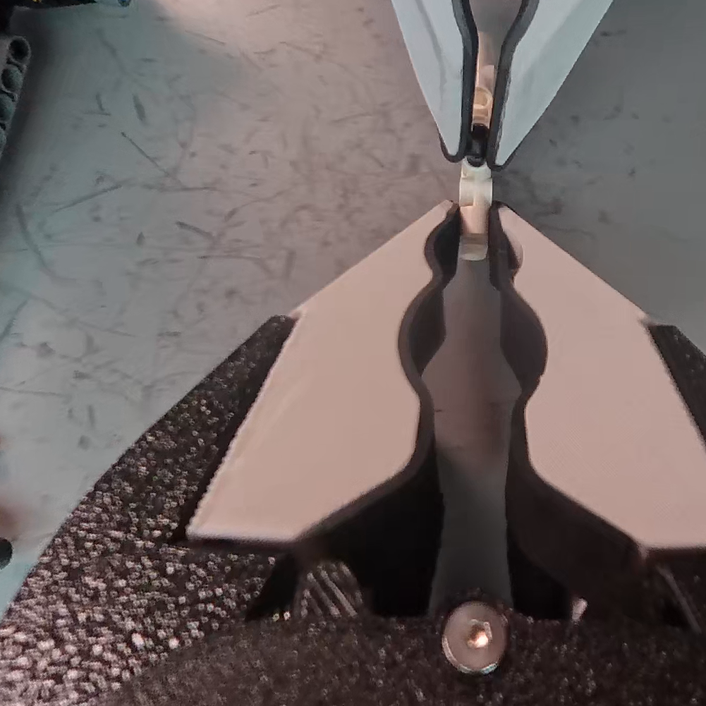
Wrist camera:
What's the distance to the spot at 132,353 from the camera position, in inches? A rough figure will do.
~7in
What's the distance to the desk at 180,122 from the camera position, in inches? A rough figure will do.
~7in
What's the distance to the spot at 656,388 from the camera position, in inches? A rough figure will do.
~3in
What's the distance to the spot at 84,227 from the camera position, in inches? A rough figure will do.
~7in
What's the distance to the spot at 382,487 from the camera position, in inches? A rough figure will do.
~3in
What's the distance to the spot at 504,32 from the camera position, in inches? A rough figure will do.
~6in
